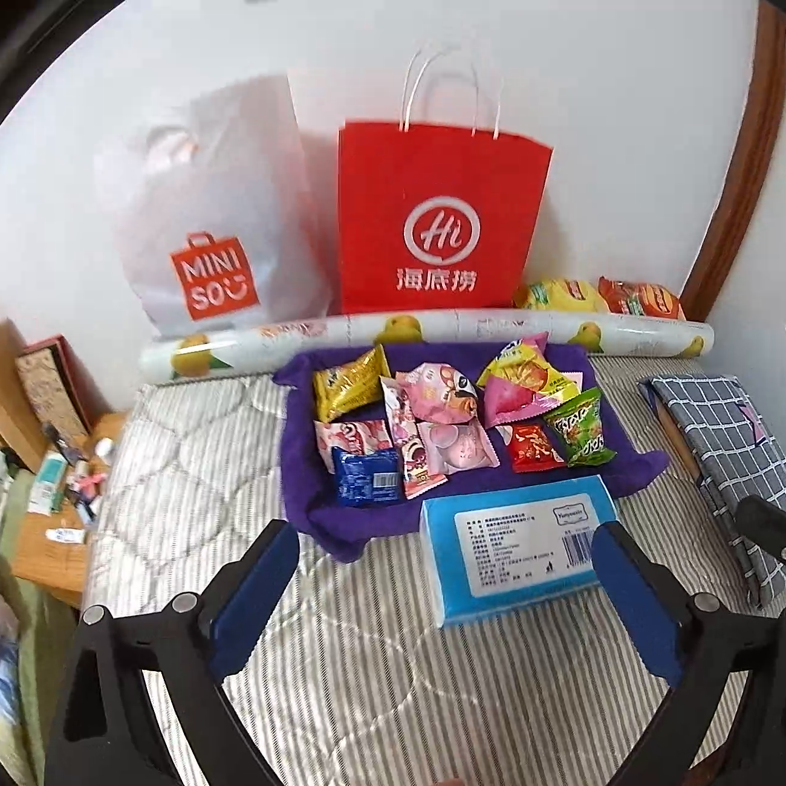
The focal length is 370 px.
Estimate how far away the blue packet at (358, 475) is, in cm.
32.4
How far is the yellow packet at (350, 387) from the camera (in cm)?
37.0
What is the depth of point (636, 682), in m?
0.231
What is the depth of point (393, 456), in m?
0.324
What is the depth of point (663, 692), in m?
0.222
